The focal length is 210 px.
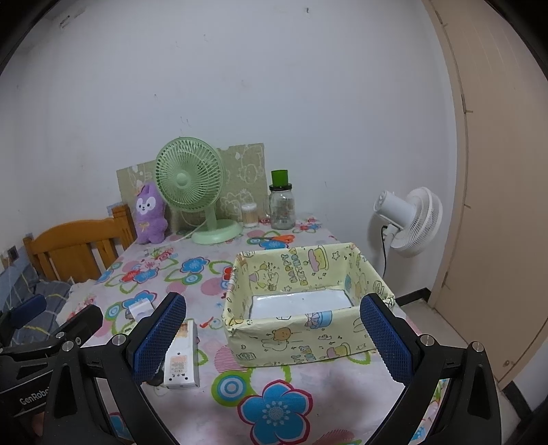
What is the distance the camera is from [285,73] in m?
0.61

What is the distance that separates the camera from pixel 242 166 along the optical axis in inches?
28.50

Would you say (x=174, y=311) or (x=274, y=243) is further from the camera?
(x=274, y=243)

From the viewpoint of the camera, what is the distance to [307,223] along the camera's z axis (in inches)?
28.06

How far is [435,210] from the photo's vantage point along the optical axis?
569 mm

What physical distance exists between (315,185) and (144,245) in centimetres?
67.4

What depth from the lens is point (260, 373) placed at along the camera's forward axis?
232 millimetres

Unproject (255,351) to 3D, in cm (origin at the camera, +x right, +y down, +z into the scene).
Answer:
(-1.9, 13.3, 21.4)

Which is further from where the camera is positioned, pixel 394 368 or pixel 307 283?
pixel 307 283

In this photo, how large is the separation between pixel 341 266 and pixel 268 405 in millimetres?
247

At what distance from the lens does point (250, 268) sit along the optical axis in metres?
0.34

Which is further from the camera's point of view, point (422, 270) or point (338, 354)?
point (422, 270)

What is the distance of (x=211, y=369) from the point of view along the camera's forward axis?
0.778ft

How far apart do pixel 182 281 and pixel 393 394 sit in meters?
0.46

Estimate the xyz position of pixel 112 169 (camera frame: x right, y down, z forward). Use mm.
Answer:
(-643, -261, 639)

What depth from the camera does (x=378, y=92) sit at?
2.153 ft

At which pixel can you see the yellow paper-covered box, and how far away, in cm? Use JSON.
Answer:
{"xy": [304, 301], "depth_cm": 34.6}

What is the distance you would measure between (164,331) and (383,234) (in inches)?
31.82
